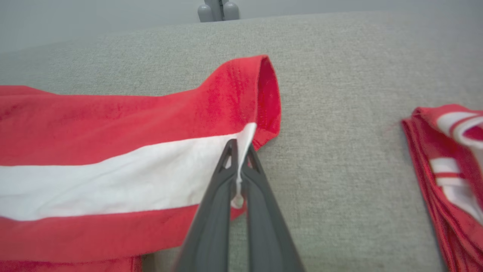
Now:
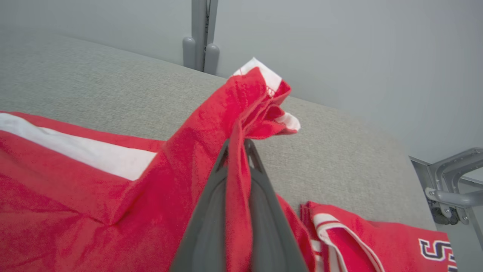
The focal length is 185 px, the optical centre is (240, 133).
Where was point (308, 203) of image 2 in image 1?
[419, 110]
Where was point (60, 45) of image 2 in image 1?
[82, 41]
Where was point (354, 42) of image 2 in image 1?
out of view
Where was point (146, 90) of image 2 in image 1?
[167, 49]
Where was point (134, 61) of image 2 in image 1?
[150, 30]
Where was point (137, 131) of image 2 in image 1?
[168, 88]
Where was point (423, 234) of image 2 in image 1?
out of view
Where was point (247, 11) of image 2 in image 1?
out of view
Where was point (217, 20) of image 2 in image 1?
out of view
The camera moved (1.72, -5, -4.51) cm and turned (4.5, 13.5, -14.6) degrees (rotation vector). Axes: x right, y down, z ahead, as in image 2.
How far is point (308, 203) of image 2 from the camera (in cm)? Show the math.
Same point in image 1: (419, 110)
Lens distortion: too large to triangulate
Estimated depth ≈ 19.0 cm
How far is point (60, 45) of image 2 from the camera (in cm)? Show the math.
Same point in image 1: (82, 41)
Lens distortion: too large to triangulate
Estimated depth ≈ 26.8 cm
